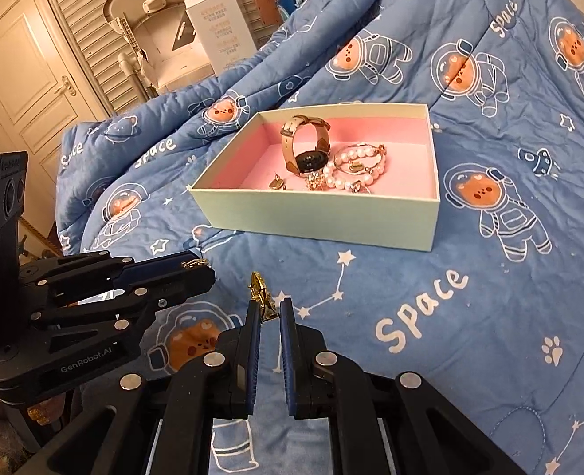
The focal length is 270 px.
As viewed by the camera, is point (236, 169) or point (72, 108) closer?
point (236, 169)

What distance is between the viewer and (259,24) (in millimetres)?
626

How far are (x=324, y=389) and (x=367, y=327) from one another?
9.2cm

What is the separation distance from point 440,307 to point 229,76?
411 millimetres

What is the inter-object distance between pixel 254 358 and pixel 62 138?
0.49 metres

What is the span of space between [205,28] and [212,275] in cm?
59.1

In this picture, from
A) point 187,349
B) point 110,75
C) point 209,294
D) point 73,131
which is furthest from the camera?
point 110,75

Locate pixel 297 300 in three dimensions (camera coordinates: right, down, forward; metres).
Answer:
(0.004, 0.043, 0.182)

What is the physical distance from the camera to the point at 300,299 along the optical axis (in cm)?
18.1

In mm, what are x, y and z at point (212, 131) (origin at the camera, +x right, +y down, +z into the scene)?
(-112, -153, 357)

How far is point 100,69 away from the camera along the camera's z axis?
3.103 ft

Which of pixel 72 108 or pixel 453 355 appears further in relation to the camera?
pixel 72 108

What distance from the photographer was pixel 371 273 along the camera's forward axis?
0.588 feet

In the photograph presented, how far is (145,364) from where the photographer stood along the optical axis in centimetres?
16.5

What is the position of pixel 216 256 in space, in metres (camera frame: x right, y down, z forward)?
(-0.064, 0.016, 0.224)

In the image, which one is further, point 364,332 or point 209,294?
point 209,294

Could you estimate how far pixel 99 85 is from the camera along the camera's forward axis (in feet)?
3.30

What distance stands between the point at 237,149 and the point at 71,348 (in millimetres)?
246

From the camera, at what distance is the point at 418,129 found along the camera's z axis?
0.25m

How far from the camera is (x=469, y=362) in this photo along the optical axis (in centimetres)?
12.1

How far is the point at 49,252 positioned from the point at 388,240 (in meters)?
1.91

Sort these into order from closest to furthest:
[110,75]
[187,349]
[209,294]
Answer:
[187,349] → [209,294] → [110,75]

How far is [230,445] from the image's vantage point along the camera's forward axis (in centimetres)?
11.9
